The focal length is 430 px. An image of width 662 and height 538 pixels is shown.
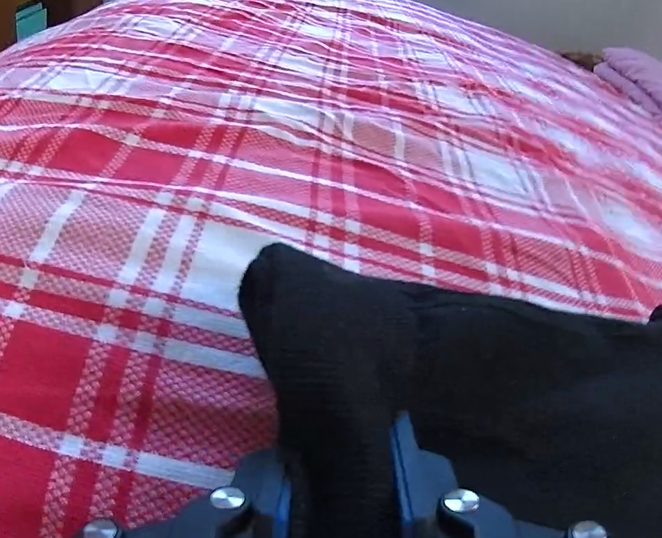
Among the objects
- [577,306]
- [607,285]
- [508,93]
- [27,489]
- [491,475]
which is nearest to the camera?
[27,489]

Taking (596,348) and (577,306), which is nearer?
(596,348)

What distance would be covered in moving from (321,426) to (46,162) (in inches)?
7.29

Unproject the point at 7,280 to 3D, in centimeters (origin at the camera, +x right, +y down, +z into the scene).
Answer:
(-11.9, 0.1, 12.3)

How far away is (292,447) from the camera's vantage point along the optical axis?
0.340 ft

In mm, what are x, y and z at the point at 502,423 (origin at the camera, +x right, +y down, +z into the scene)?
(59, 52, 129)

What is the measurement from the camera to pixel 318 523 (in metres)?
0.090

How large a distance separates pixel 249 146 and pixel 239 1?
1.498ft

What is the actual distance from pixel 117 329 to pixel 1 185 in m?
0.103

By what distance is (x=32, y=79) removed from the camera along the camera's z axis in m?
0.240

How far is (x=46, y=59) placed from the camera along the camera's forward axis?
271mm

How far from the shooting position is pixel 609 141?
0.526 metres

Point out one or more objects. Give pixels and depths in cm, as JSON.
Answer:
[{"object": "bed", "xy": [82, 268], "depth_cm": 13.8}, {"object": "pants", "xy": [532, 393], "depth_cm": 14.1}]

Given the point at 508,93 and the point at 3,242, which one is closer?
the point at 3,242

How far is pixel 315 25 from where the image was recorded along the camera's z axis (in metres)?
0.534

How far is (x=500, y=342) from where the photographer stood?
14.4 centimetres

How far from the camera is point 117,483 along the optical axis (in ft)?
0.314

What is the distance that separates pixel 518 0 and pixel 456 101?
2.069 metres
